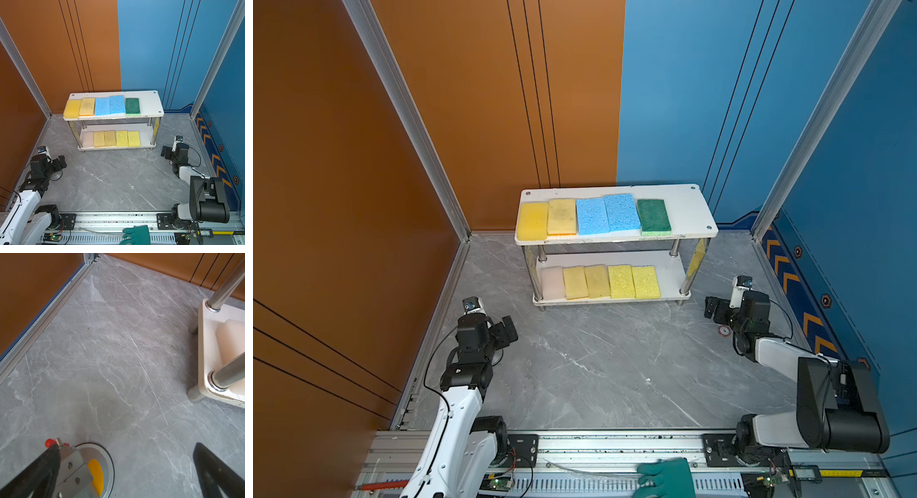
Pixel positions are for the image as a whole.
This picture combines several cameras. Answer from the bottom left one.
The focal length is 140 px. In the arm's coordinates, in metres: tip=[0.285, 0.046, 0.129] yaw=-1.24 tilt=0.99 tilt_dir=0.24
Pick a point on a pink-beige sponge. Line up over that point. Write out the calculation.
Pink-beige sponge: pixel (243, 338)
Going straight down, the gripper lands at: (114, 454)
Error right in the picture: about 0.175 m
Error up in the picture: about 0.135 m
Picture right, in the arm's axes = (cos(yaw), sin(yaw)) = (cos(-1.24), sin(-1.24)) = (0.325, -0.946)
Picture up, in the arm's axes = (-sin(yaw), cos(yaw)) = (0.946, 0.325)
Move = error right * picture right + error up * picture up = 0.175 * (0.325, -0.946) + 0.135 * (0.946, 0.325) = (0.185, -0.122) m
New position = tip + move = (0.285, 0.046) + (0.185, -0.122) = (0.470, -0.076) m
Length of the move = sqrt(0.185^2 + (-0.122)^2) = 0.222 m
Lined up to begin with (within 0.02 m)? 0.222 >= 0.02, so no
